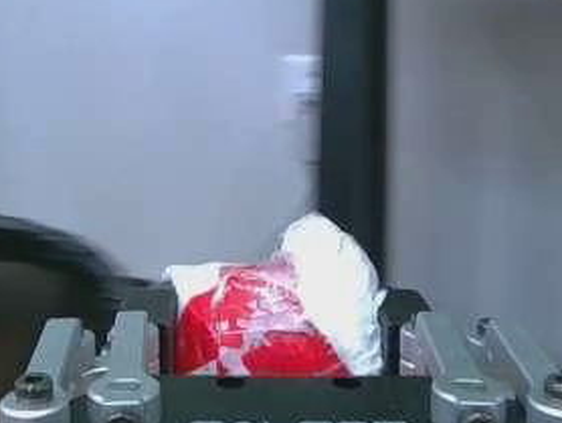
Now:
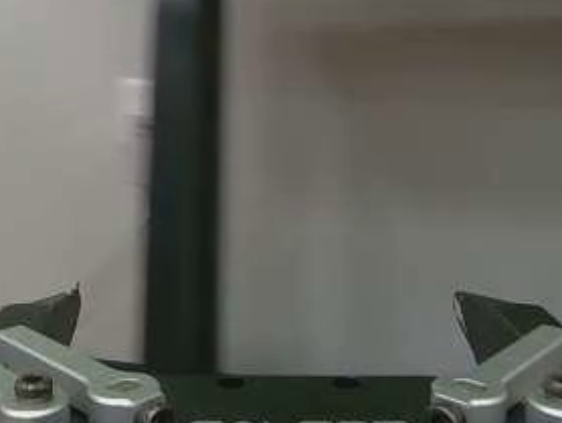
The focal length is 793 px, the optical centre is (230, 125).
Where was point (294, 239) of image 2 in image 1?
[462, 216]
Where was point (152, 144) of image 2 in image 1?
[320, 122]
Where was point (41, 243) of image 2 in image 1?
[209, 216]
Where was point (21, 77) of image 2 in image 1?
[187, 57]
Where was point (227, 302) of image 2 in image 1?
[393, 277]
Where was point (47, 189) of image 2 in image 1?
[214, 164]
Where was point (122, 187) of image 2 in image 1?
[287, 162]
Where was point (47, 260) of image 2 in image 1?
[215, 232]
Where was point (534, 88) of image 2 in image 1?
out of view
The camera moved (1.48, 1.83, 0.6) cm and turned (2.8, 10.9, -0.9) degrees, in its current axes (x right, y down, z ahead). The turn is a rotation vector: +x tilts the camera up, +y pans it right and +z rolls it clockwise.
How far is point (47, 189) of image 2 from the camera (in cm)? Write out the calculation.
Match in image 1: (214, 164)
Lens distortion: small
Corrected for the turn = (214, 164) rotated by (-2.8, -10.9, 0.9) degrees = (59, 203)
Parallax in y = 203 - 189 = 14 px
Pixels from centre = 203 - 125 = 78 px
Depth = (focal length × move down - pixels from centre × move ahead) / parallax = (793 × 1.83 - 78 × 0.6) / 14 = (1451.19 - 46.8) / 14 = 1404.39 / 14 = 100.3 cm
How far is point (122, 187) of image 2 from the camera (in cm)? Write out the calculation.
Match in image 1: (287, 162)
Lens distortion: small
Corrected for the turn = (287, 162) rotated by (-2.8, -10.9, 0.9) degrees = (135, 201)
Parallax in y = 201 - 187 = 14 px
Pixels from centre = 201 - 125 = 76 px
Depth = (focal length × move down - pixels from centre × move ahead) / parallax = (793 × 1.83 - 76 × 0.6) / 14 = (1451.19 - 45.6) / 14 = 1405.59 / 14 = 100.4 cm
